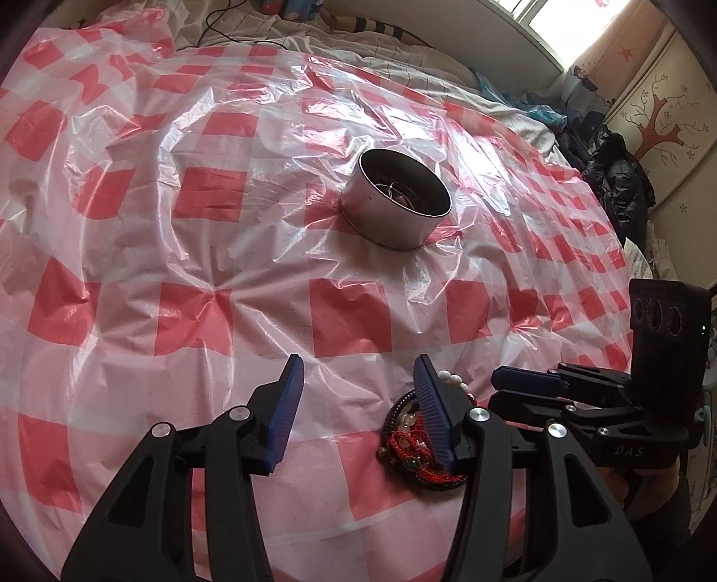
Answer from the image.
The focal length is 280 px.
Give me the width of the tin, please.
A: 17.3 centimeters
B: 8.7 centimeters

B: 8.7 centimeters

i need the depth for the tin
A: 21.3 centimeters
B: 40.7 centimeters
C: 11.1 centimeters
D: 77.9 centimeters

A: 21.3 centimeters

